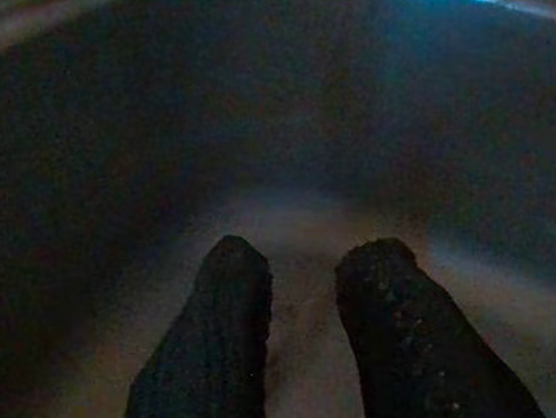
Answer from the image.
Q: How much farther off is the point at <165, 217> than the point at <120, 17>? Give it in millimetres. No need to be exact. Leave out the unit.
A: 73
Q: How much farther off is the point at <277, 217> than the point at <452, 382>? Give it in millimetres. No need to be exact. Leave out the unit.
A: 266
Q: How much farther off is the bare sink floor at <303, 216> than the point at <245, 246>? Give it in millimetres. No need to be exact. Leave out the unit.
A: 235
